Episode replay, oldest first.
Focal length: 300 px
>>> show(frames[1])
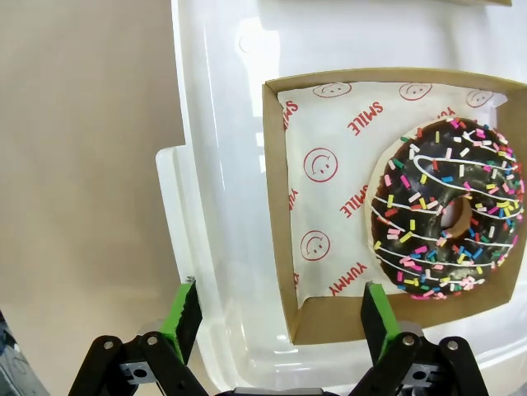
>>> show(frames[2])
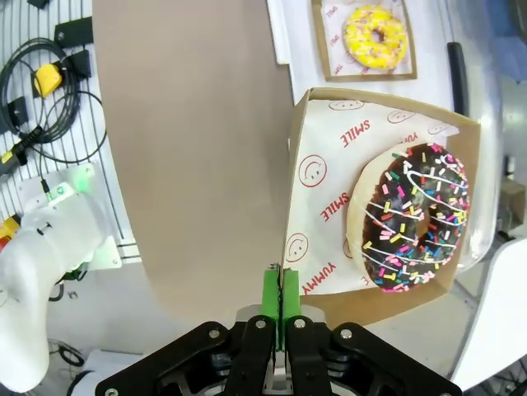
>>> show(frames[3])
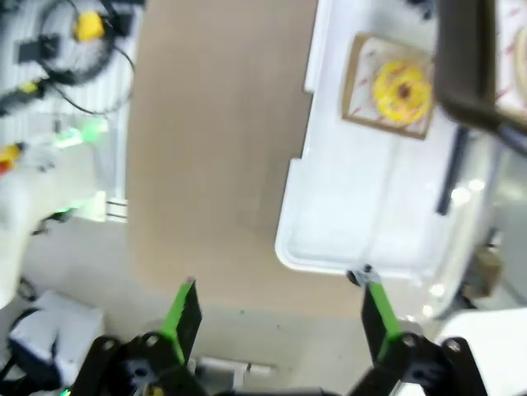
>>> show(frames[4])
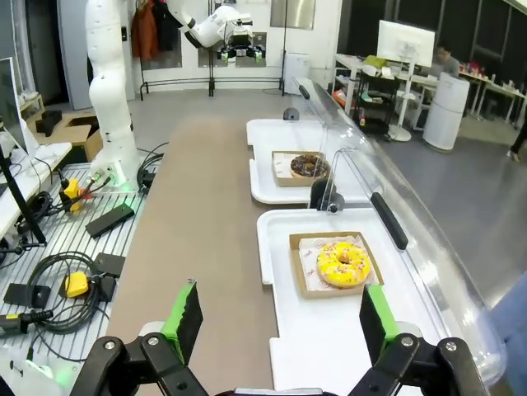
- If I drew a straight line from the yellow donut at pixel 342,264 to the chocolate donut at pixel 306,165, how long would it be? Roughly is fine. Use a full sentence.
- The straight-line distance between the yellow donut at pixel 342,264 and the chocolate donut at pixel 306,165 is 0.33 m.
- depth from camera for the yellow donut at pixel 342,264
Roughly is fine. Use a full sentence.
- From where the picture was taken, the yellow donut at pixel 342,264 is about 0.49 m away.
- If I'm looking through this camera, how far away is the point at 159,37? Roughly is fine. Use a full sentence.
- The point at 159,37 lies at roughly 3.53 m from the camera.
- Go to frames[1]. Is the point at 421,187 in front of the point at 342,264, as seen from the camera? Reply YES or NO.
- YES
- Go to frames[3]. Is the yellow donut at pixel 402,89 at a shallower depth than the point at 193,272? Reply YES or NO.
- YES
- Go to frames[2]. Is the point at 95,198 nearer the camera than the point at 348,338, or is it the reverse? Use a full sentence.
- Comparing how far the point at 95,198 and the point at 348,338 are from the camera, the nearer is the point at 348,338.
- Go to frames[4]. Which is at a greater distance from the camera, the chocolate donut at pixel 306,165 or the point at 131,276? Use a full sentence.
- Out of the chocolate donut at pixel 306,165 and the point at 131,276, the one further from the camera is the chocolate donut at pixel 306,165.
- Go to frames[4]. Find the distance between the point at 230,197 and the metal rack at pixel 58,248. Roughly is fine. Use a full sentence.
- Between the point at 230,197 and the metal rack at pixel 58,248, the distance is 0.53 m.
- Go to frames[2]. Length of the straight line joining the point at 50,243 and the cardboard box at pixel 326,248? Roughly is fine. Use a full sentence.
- Measured point to point, the point at 50,243 and the cardboard box at pixel 326,248 are 0.46 m apart.
